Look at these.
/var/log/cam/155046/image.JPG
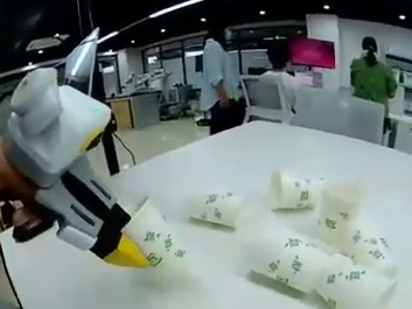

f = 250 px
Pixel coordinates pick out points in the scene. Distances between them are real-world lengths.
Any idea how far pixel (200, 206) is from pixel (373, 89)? ~86.3 inches
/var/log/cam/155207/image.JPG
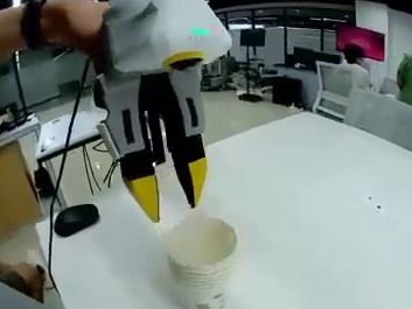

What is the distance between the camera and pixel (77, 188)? ~73.2 inches
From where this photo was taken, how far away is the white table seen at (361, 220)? ~16.5 inches
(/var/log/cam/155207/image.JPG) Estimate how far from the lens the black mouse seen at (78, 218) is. ~16.4 inches
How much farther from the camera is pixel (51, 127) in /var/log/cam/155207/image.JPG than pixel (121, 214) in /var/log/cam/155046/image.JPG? 14.2 inches
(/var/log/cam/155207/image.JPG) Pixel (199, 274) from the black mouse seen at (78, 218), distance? ~12.4 inches
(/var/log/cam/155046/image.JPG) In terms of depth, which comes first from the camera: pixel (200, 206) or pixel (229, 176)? pixel (200, 206)
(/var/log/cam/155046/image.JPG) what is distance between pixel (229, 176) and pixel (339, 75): ~175.8 inches
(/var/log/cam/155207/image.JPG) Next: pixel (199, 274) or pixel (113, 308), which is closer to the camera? pixel (199, 274)
